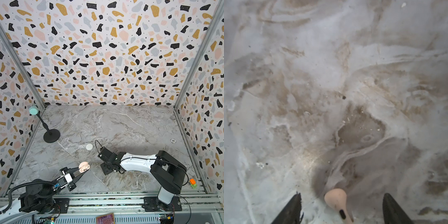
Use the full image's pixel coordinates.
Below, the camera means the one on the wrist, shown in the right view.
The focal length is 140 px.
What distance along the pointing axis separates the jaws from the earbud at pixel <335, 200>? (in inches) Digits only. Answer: 0.3
